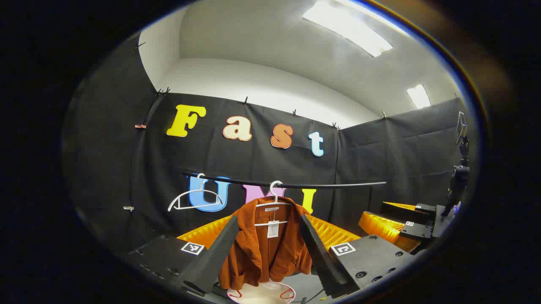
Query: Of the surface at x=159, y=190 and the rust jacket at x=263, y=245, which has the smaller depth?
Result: The rust jacket at x=263, y=245.
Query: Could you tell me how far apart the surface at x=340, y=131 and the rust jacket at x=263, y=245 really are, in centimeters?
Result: 117.8 cm.
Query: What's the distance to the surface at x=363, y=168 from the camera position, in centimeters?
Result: 89.3 cm.
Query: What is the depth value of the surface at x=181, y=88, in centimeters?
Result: 115.5 cm.
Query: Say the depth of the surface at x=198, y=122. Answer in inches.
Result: 37.5 in.
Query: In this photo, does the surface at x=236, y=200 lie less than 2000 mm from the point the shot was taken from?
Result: Yes.
